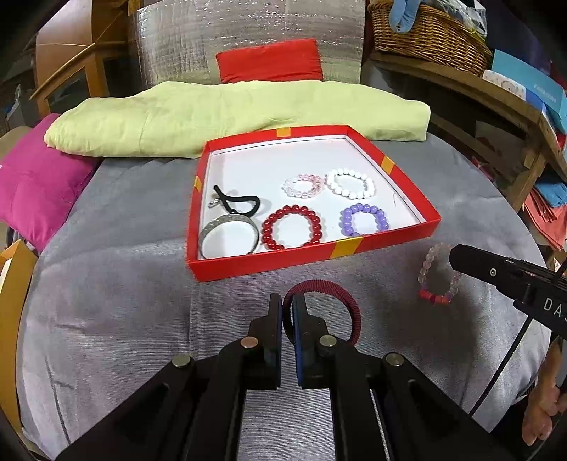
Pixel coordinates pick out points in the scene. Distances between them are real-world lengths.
> Work out how far the spot at pixel (273, 133) is from the spot at pixel (254, 246). Roughly is fine.
0.25 m
> Give the depth of the spot at pixel (134, 175) relative to the camera. Roughly is fine.
0.33 m
> Estimate depth: the spot at pixel (397, 186). Roughly is fine.
0.27 m
> What is the depth value of the spot at pixel (355, 226)? Roughly is fine.
0.23 m
> Depth reading at the spot at pixel (320, 215)? Roughly is fine.
0.24 m
> Does the spot at pixel (398, 170) appear deeper in the image than the spot at pixel (273, 133)? Write 1 for yes and 0 for no.
0
> What's the camera's distance to the spot at pixel (254, 246)? Roughly is fine.
0.21 m
